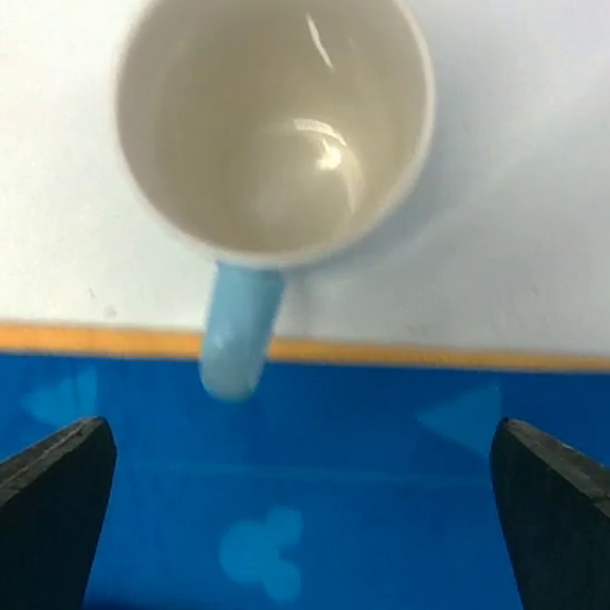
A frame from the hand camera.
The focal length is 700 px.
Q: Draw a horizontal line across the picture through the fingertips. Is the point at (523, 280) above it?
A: yes
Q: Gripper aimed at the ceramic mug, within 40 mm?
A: yes
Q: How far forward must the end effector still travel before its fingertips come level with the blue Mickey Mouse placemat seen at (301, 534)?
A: 36 mm
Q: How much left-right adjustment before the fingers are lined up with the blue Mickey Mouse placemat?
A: right by 1 mm
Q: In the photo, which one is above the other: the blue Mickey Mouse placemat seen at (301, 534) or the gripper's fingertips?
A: the gripper's fingertips
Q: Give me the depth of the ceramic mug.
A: 214 mm
